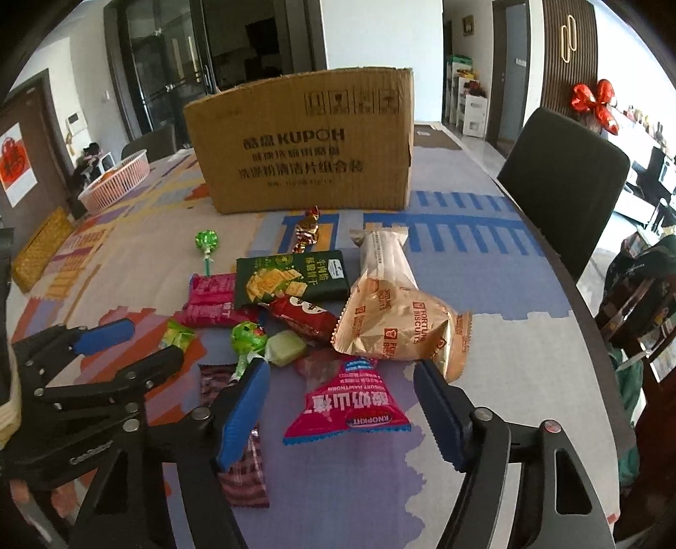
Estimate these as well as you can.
For my depth test, please say which of point x=523, y=146 and point x=393, y=119 is the farther object. Point x=523, y=146
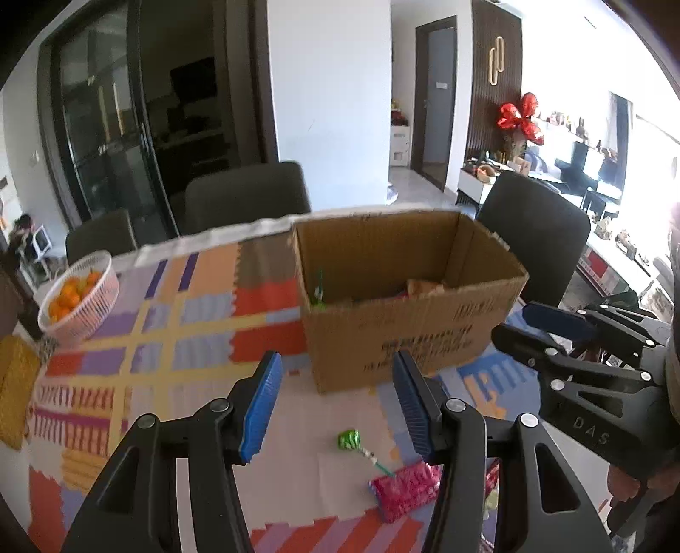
For my depth test, please say which of point x=276, y=195 and point x=307, y=113 is the farther object. Point x=307, y=113
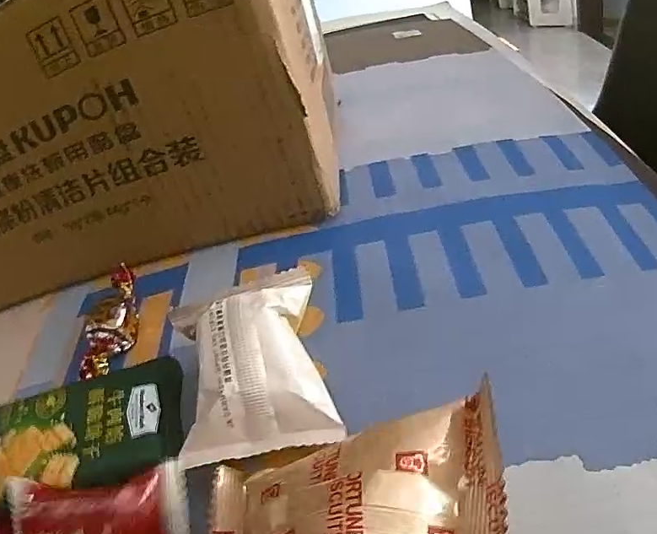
For my depth test, please say which of point x=640, y=283 and point x=199, y=142 is the farther object. Point x=199, y=142
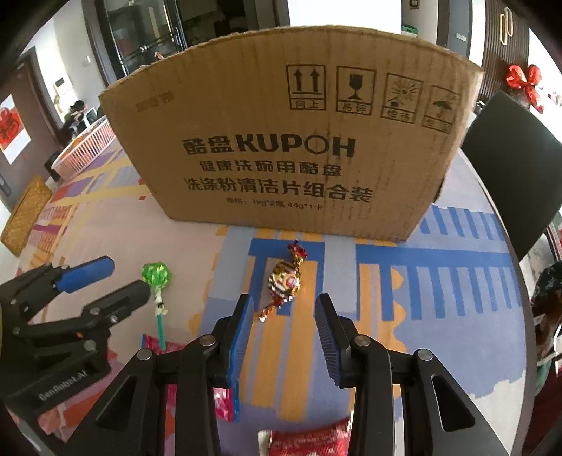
For my depth test, please say which of point x=283, y=234 and point x=264, y=153 is the farther object. Point x=283, y=234
